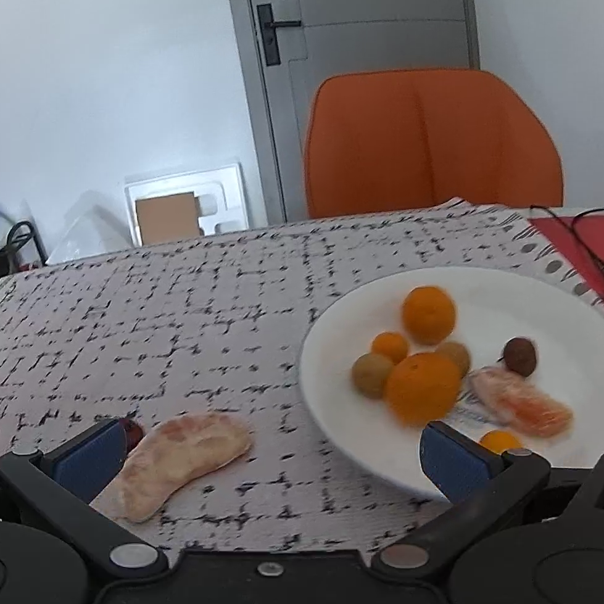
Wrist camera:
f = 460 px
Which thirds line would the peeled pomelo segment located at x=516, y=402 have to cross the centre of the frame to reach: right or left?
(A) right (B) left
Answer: B
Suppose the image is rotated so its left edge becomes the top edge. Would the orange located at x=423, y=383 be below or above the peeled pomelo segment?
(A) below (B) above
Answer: B
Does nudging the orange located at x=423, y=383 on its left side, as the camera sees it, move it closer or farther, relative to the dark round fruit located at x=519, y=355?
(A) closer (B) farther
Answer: A
